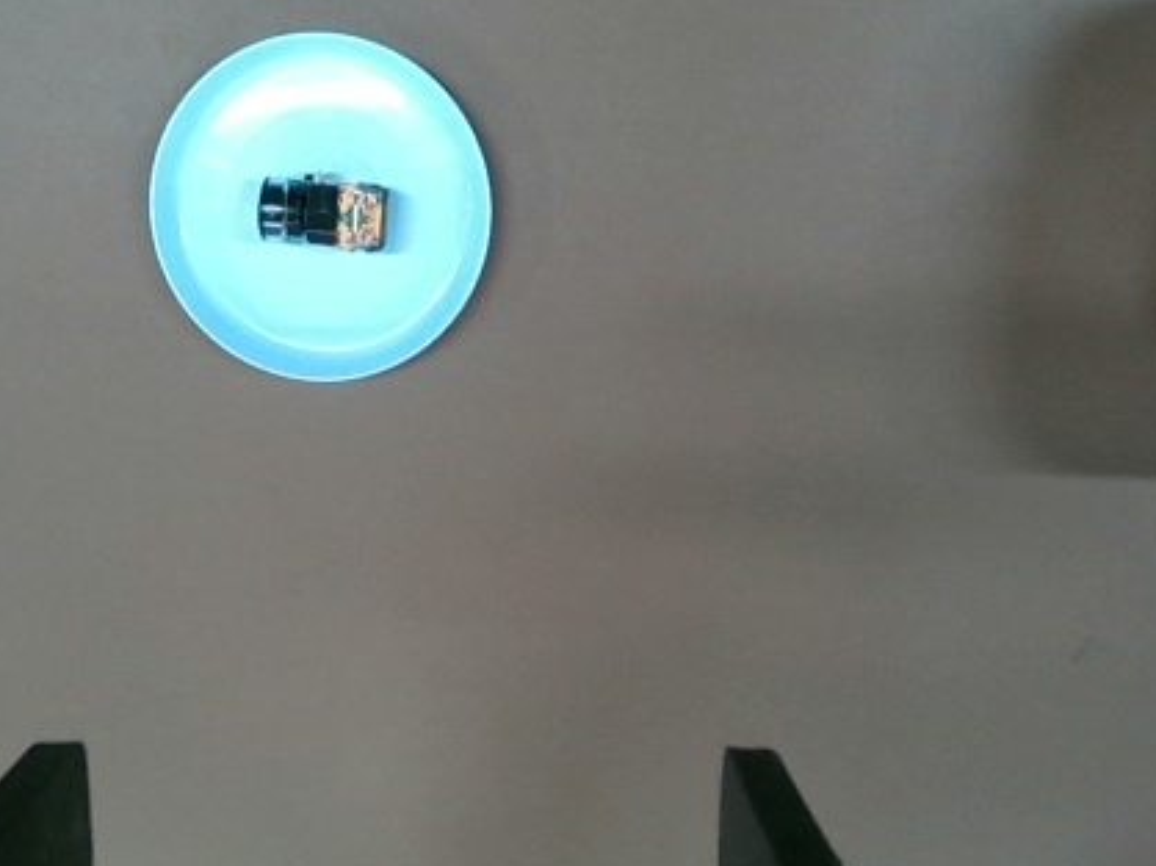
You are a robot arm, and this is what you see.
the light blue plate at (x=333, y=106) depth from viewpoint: 573 millimetres
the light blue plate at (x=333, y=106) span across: 184 millimetres
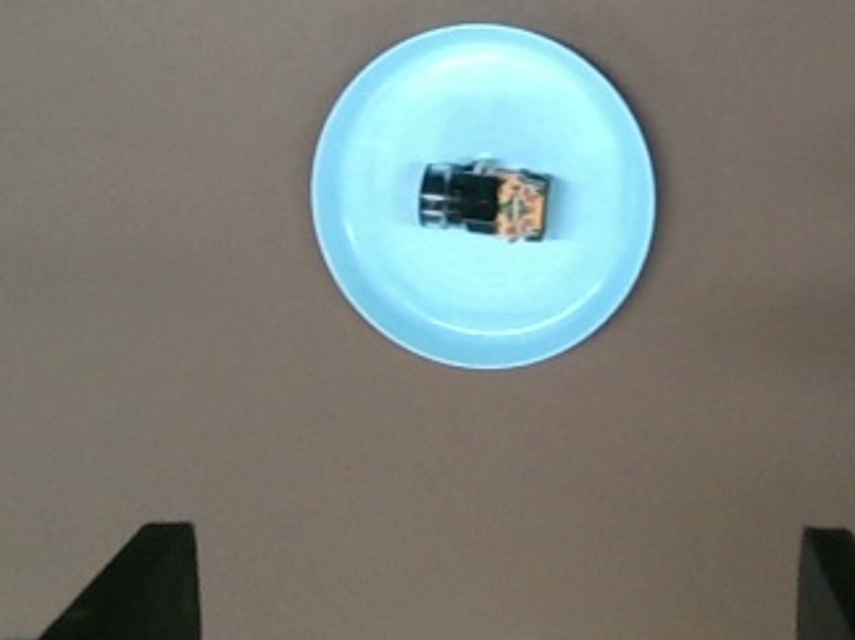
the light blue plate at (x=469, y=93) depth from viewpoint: 545 millimetres
